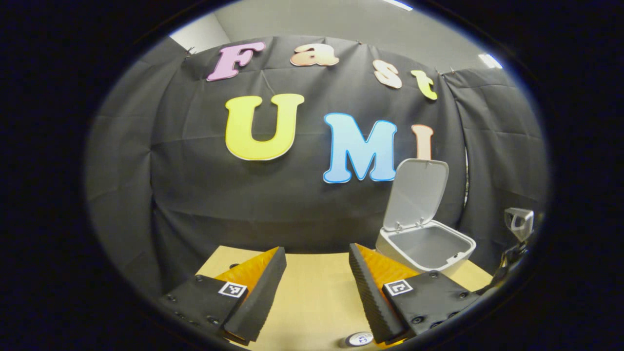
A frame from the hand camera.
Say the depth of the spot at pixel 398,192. The z-distance from the camera to the spot at pixel 398,192 is 32.2 cm.
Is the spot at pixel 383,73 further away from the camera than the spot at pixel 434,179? yes
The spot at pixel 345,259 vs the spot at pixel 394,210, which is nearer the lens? Checking the spot at pixel 345,259 against the spot at pixel 394,210, the one with less depth is the spot at pixel 394,210.
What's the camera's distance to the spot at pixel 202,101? The estimated depth of the spot at pixel 202,101 from the camera is 52.5 cm.
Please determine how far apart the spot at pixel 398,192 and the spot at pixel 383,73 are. Going straight from the spot at pixel 398,192 to the spot at pixel 383,73 covers 83.3 cm.
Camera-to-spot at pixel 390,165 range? Seen from the camera, the spot at pixel 390,165 lies at a depth of 70.5 cm.
